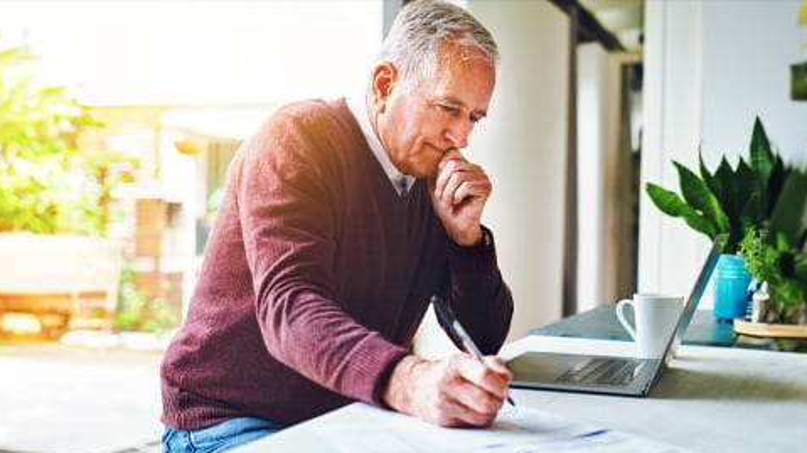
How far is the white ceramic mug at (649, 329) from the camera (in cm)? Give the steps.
Opposite edges: (615, 306), (683, 306)
True size ~ 11.9 cm
Apparent size = 683 - 615 = 68 px
Focal length ~ 840 px
Depth = focal length * true size / apparent size = 840 * 11.9 / 68 = 147.0 cm
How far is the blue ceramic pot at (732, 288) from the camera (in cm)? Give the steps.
Opposite edges: (730, 254), (729, 321)
True size ~ 17.6 cm
Apparent size = sqrt((730 - 729)**2 + (321 - 254)**2) = 67 px
Depth = focal length * true size / apparent size = 840 * 17.6 / 67 = 220.7 cm
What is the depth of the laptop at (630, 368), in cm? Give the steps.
Opposite edges: (506, 365), (727, 235)
True size ~ 39.9 cm
Apparent size = sqrt((727 - 506)**2 + (365 - 235)**2) = 256 px
Depth = focal length * true size / apparent size = 840 * 39.9 / 256 = 130.9 cm
